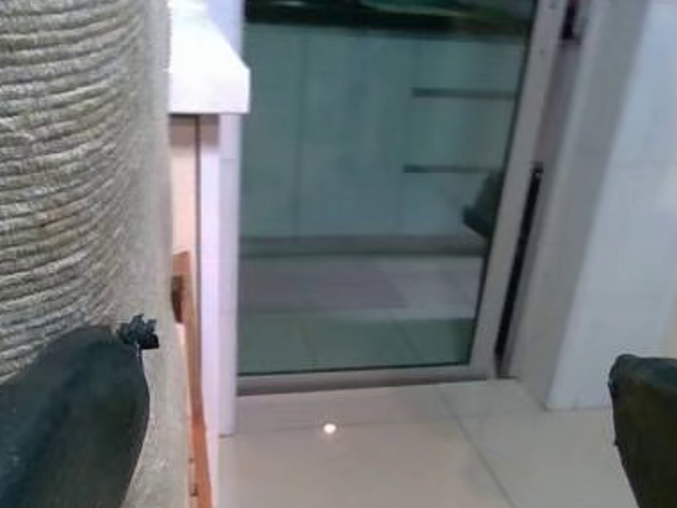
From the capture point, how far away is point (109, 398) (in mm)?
81

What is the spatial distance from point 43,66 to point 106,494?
4.9cm

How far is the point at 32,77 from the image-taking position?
8.3 centimetres

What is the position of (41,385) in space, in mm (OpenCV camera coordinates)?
(-31, 14, 75)

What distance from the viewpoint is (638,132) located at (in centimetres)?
124.5

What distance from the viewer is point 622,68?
1.221 m

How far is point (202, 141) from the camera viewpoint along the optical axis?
0.631 m

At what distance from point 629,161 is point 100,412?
1303 mm

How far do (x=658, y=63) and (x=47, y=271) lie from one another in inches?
50.64

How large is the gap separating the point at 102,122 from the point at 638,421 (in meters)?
0.079

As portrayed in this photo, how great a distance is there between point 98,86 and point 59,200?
16mm

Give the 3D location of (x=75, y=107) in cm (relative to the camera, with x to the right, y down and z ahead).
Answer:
(-3.2, -1.8, 9.0)

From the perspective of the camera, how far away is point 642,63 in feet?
3.954

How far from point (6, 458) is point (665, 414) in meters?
0.073

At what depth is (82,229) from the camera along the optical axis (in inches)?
3.71

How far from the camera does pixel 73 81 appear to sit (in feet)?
0.291

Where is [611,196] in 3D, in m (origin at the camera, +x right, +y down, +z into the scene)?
(0.471, -0.097, 1.279)

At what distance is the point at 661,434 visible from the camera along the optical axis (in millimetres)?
87
